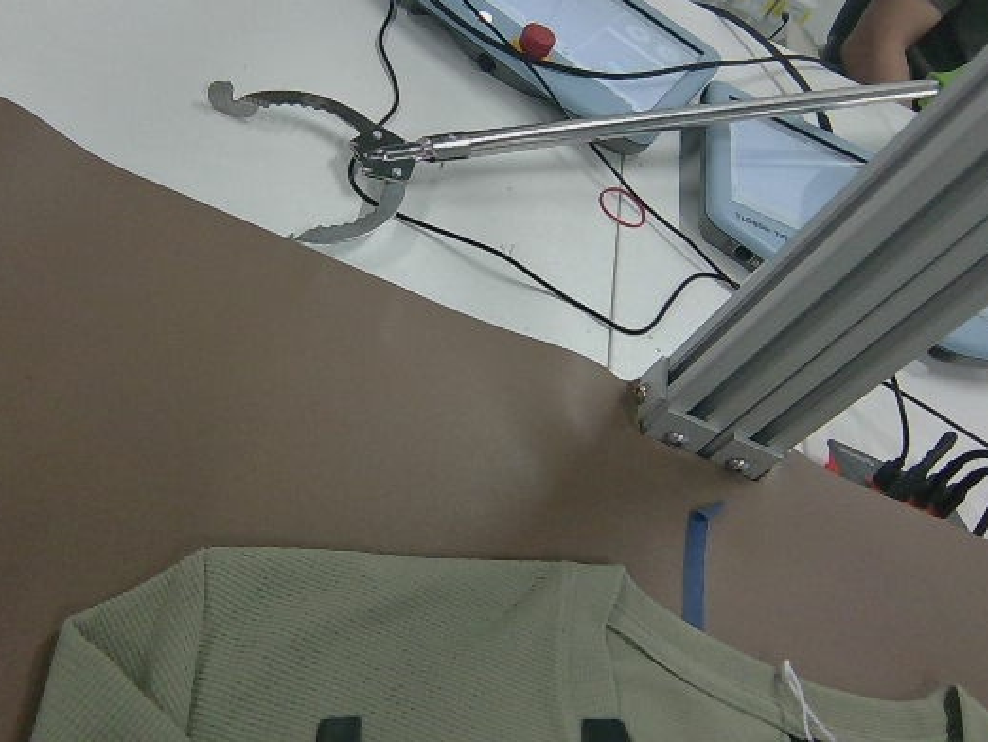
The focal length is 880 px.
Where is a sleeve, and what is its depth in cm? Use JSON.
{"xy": [122, 671], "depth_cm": 27.1}
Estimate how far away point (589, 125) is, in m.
0.678
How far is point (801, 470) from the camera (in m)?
0.434
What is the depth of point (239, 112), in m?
0.596
